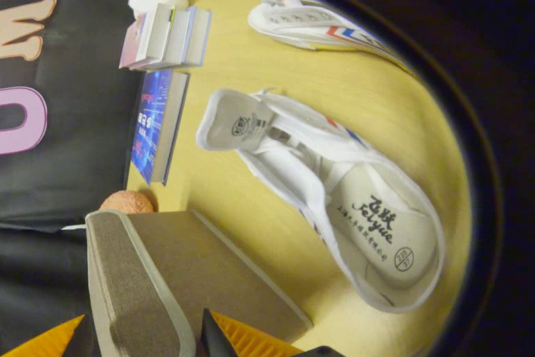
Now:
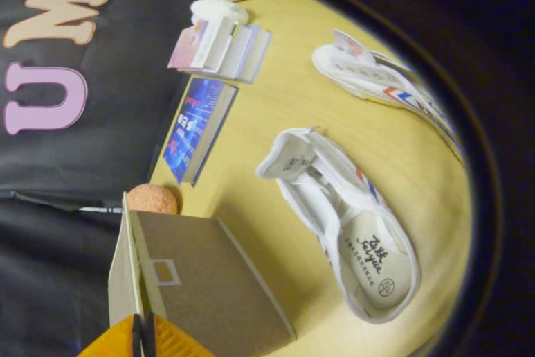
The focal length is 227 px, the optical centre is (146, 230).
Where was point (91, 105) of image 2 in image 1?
[53, 120]
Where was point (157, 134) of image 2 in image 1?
[126, 140]
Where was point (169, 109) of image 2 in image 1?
[132, 113]
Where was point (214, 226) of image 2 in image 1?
[189, 223]
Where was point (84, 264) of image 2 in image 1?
[74, 283]
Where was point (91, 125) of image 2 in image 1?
[57, 141]
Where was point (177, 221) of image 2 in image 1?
[146, 223]
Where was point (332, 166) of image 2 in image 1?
[295, 118]
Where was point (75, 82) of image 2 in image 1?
[33, 99]
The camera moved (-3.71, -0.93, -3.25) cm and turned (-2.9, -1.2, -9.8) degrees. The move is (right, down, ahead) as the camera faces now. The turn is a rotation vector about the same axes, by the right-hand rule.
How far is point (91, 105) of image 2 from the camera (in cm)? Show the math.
Same point in image 1: (53, 120)
Lens distortion: too large to triangulate
Estimated depth ≈ 68.0 cm
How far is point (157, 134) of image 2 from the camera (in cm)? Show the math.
Same point in image 1: (126, 140)
Lens distortion: too large to triangulate
Estimated depth ≈ 81.0 cm
